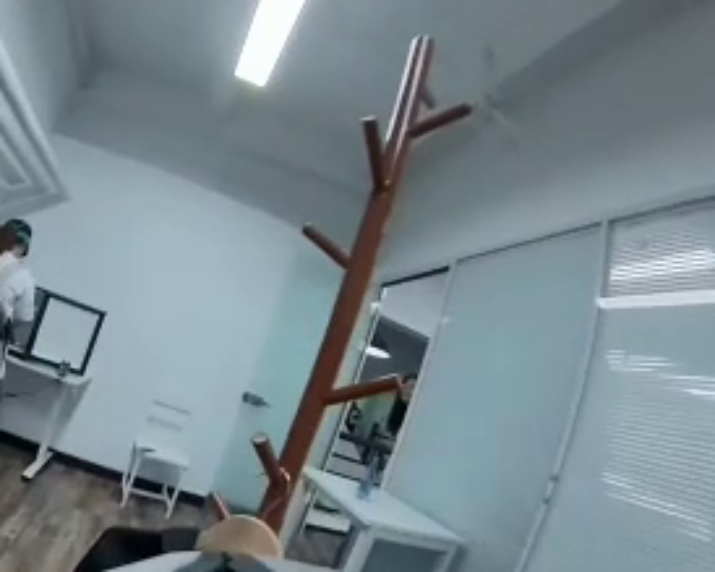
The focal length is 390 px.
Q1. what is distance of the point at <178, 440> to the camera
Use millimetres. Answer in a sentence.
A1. From where the picture was taken, the point at <178, 440> is about 2674 mm away.

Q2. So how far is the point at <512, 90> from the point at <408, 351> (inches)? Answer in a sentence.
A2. The direct distance between the point at <512, 90> and the point at <408, 351> works out to 97.4 in.

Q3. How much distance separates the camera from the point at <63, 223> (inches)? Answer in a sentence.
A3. Measured from the camera, the point at <63, 223> is 99.7 in away.

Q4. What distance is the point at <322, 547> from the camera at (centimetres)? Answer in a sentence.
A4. The point at <322, 547> sits 281.8 cm from the camera.

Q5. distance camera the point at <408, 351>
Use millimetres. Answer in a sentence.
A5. The camera is separated from the point at <408, 351> by 4124 mm.

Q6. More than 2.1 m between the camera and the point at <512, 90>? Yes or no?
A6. yes

